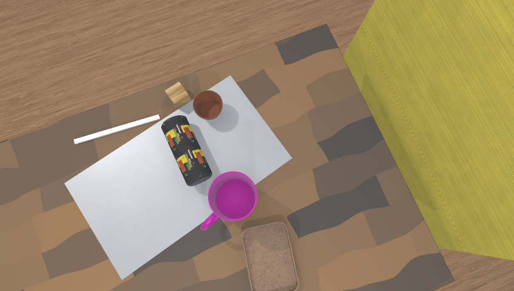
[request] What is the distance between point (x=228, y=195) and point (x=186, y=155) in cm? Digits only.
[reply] 11.3
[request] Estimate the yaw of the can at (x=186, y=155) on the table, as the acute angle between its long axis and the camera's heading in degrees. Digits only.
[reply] 31
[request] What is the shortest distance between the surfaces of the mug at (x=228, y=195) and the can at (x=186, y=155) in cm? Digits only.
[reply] 2.2
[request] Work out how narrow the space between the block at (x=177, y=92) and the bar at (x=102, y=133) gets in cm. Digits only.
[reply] 3.8
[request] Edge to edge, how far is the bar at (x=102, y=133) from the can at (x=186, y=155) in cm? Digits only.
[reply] 2.8
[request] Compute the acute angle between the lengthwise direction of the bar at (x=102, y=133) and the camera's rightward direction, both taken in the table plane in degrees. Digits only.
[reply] 18
